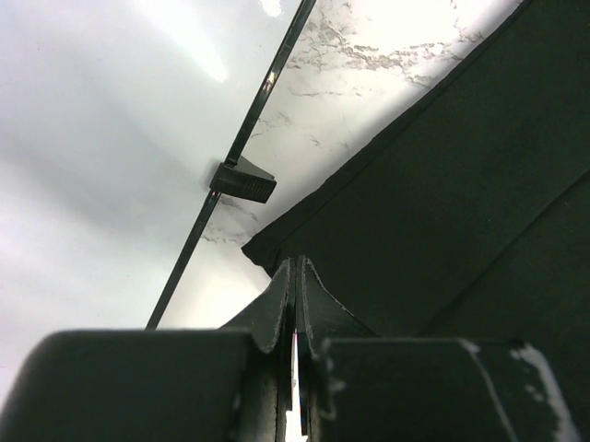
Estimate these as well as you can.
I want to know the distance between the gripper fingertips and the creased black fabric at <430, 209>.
8.6 cm
